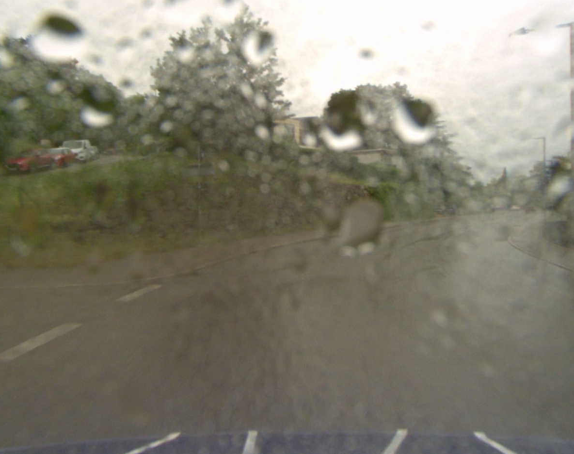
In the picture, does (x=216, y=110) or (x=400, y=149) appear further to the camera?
(x=400, y=149)

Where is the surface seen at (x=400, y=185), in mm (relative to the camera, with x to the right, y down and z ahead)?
(12408, -4769, 50420)

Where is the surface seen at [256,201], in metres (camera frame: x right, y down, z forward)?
(-1.55, -1.21, 20.37)

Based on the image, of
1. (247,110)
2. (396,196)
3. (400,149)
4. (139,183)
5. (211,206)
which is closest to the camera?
(139,183)

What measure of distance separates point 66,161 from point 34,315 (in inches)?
1124

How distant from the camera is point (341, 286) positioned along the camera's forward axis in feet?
31.8

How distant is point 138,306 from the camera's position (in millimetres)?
7324

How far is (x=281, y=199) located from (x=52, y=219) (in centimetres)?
1409

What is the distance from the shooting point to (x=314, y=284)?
979 cm

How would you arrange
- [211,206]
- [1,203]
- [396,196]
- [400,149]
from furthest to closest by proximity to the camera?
[400,149]
[396,196]
[211,206]
[1,203]

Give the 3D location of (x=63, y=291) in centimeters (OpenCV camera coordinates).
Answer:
(-430, 122, 815)

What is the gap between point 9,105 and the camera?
90.8 ft

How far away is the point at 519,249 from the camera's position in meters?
19.1

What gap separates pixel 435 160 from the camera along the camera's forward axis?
224ft

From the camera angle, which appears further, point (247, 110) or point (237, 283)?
point (247, 110)

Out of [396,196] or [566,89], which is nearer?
[566,89]

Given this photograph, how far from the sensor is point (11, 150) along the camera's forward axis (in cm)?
2884

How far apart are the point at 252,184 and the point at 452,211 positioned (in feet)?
165

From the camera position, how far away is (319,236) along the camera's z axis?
24.0 meters

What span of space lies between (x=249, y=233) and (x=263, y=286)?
10105 millimetres

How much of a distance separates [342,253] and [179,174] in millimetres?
7055

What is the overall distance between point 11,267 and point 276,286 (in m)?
5.75

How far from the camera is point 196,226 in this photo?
16004 mm
